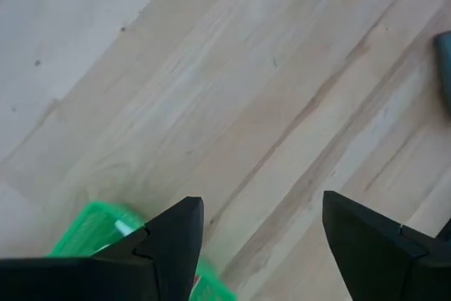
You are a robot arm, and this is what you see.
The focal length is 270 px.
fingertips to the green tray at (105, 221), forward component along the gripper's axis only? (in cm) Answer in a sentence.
Projected onto the approach axis, the distance from the fingertips to the green tray at (105, 221) comes to 11 cm.
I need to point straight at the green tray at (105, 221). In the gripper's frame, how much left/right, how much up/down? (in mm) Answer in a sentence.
The in-plane displacement from the gripper axis to the green tray at (105, 221) amounts to 129 mm to the left and 86 mm down.
